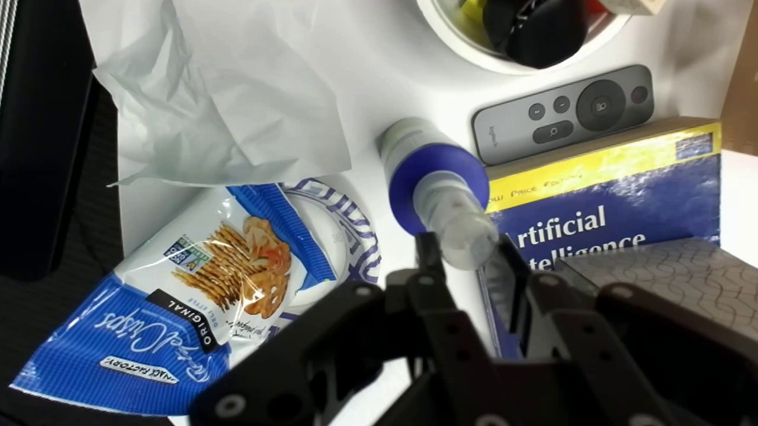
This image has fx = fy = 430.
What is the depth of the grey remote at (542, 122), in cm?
33.0
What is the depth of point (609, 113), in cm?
33.7
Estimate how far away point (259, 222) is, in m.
0.299
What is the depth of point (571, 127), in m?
0.338
